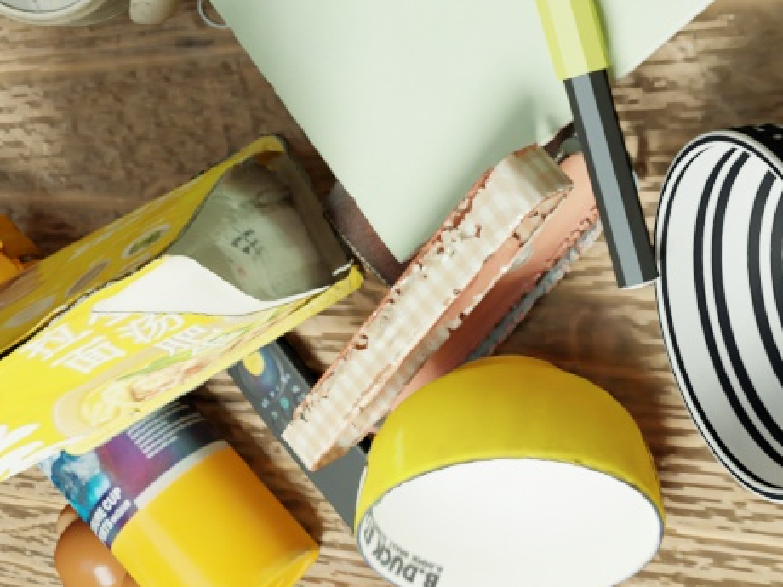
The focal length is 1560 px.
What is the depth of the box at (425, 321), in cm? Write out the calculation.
Edge pixels: (582, 154), (312, 468)
Actual size ~ 16.1 cm
Size in the image = sqrt((582 - 312)**2 + (468 - 154)**2) = 414 px
Depth = focal length * actual size / size in the image = 1560 * 16.1 / 414 = 60.7 cm
